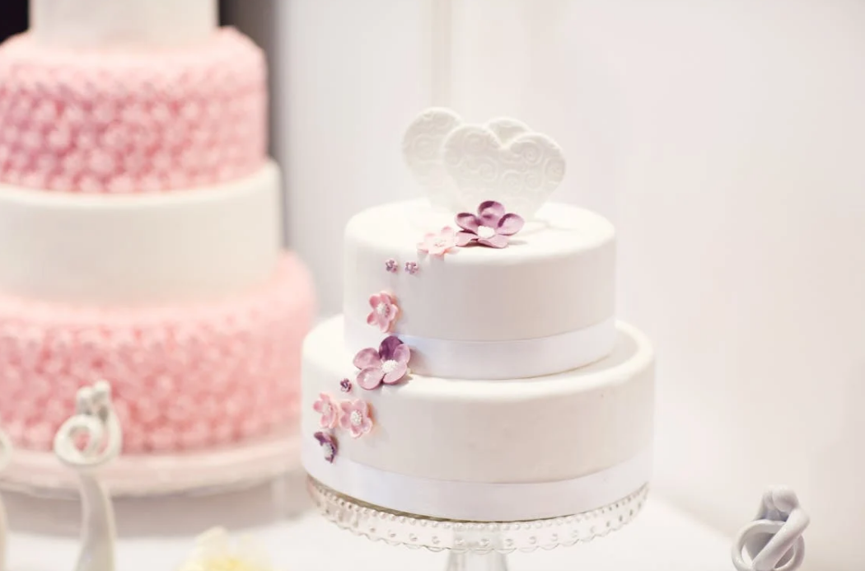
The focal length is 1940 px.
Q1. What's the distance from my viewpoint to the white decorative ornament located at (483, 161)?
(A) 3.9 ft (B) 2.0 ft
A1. A

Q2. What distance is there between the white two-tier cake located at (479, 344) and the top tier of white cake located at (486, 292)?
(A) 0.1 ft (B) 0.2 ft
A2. A

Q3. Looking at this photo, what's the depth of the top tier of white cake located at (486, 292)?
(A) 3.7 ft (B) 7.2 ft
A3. A

